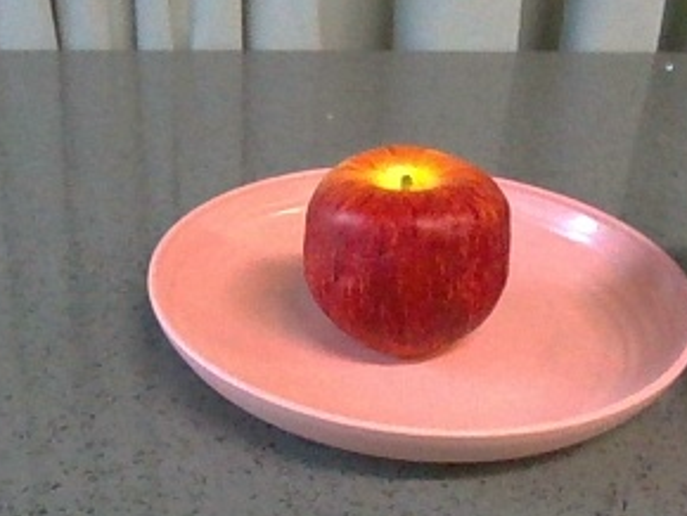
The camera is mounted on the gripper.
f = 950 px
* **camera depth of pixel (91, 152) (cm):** 51.9
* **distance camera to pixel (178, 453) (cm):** 29.0
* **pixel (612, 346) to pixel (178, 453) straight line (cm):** 16.1
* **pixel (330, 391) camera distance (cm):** 31.7
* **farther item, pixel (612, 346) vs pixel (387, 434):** pixel (612, 346)
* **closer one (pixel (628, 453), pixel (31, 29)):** pixel (628, 453)
